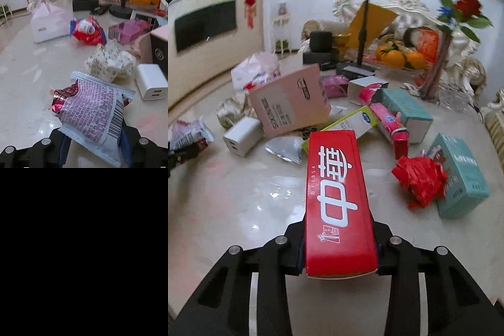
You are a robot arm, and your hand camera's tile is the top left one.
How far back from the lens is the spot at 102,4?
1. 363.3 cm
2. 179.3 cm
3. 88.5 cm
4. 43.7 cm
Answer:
4.
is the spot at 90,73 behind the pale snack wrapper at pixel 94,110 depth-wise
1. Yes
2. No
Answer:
1.
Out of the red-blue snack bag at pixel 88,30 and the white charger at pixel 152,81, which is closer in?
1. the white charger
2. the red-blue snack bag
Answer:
1.
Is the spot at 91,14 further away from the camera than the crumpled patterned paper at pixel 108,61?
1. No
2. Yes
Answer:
2.
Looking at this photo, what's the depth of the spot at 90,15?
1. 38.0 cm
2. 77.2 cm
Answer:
1.
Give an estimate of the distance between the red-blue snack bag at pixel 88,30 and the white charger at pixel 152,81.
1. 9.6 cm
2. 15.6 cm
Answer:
2.
